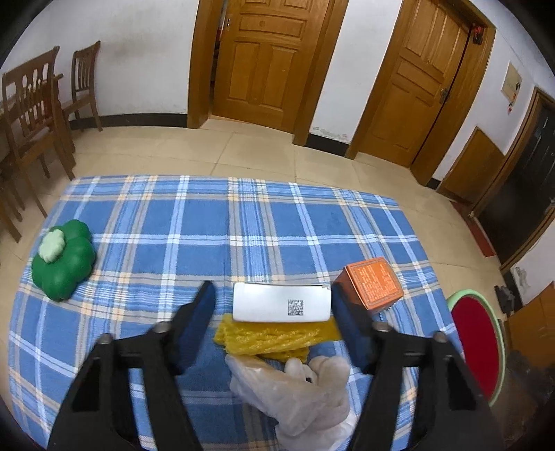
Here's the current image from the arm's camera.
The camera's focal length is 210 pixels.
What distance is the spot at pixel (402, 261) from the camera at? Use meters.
About 0.25 metres.
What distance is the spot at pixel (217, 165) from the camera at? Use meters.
About 1.25 metres.
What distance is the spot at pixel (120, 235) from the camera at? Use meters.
About 0.19 metres.
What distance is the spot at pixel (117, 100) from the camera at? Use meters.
About 1.24 metres.
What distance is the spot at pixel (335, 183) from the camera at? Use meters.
About 1.37 metres.
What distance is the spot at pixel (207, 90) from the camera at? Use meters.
About 1.45 metres.
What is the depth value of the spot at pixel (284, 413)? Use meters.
About 0.08 metres.
